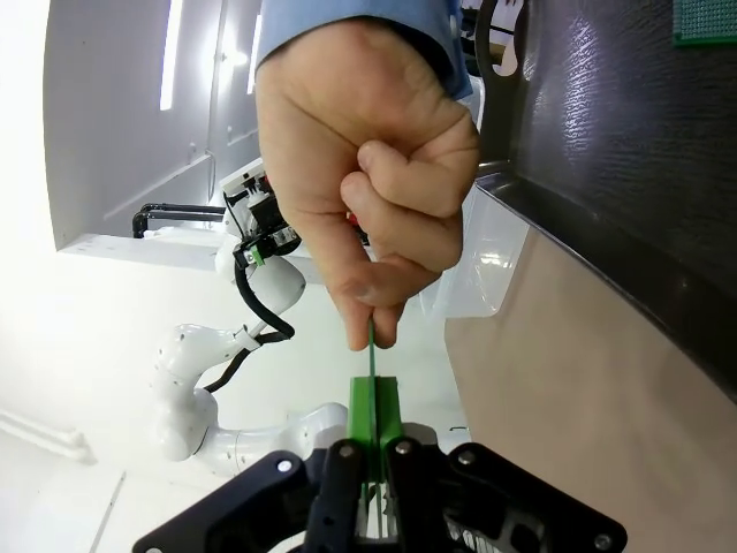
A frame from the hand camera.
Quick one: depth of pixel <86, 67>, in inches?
63.8 in.
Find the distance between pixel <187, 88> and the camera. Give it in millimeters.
3012 mm.
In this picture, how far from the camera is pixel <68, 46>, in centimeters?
140.5 cm.
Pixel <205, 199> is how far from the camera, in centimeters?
394.9 cm.
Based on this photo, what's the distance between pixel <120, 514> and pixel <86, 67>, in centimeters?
292.6 cm.
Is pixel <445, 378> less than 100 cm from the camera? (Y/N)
N.
